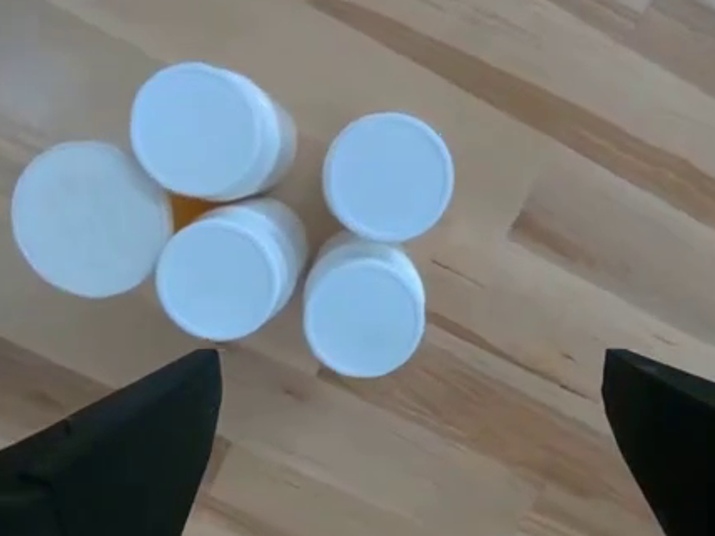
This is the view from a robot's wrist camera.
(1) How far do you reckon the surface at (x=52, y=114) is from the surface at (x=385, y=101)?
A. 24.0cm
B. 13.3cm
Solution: B. 13.3cm
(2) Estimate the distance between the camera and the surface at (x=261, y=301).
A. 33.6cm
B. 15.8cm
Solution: B. 15.8cm
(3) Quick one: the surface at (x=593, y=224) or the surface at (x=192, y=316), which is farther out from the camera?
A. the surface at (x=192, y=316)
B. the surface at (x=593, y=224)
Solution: B. the surface at (x=593, y=224)
